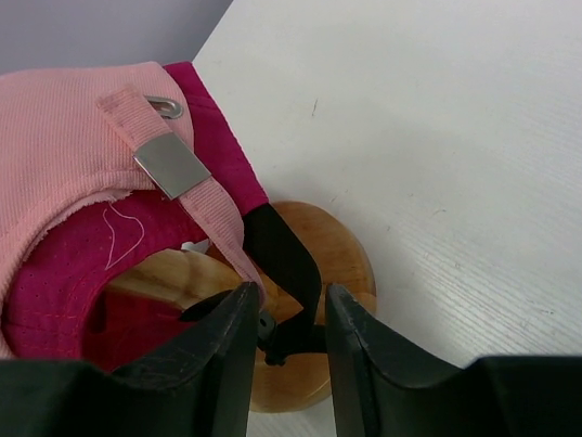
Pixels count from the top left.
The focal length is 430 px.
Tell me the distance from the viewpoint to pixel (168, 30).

0.499 metres from the camera.

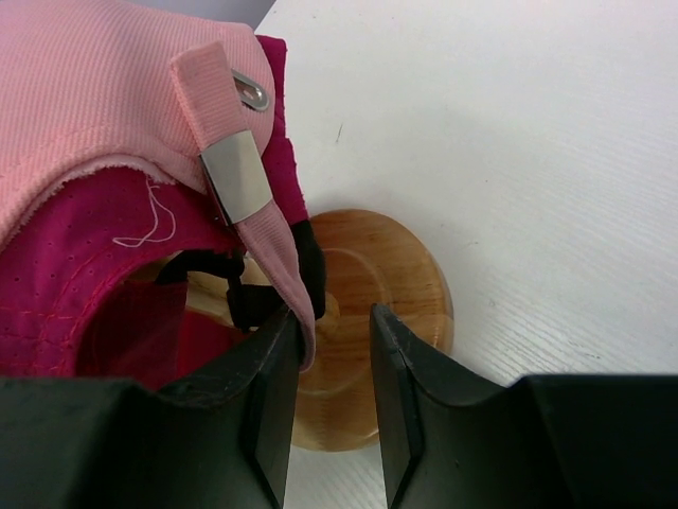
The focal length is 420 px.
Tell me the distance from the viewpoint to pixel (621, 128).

0.234 metres from the camera.

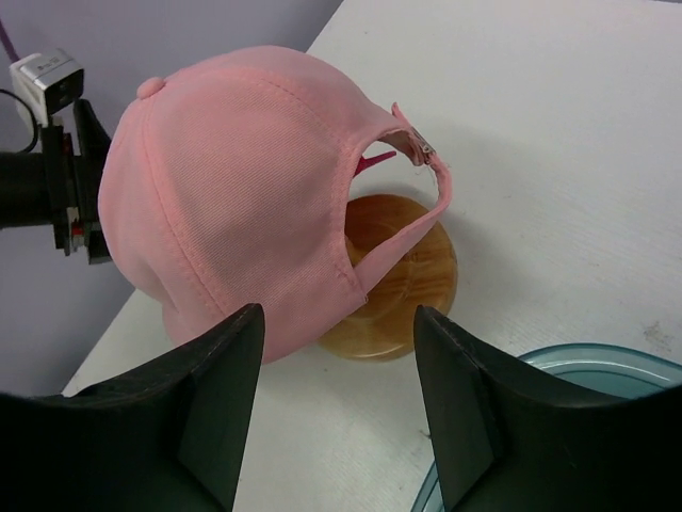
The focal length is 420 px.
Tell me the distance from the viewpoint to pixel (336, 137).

0.200 metres from the camera.

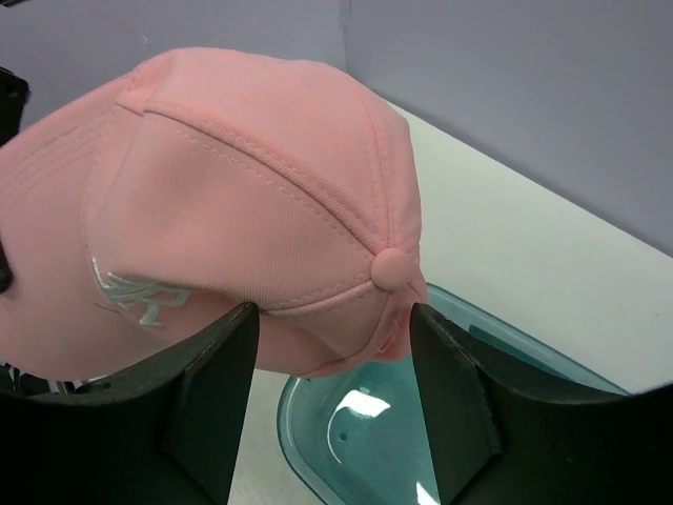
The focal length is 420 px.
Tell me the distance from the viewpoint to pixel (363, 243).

0.145 metres from the camera.

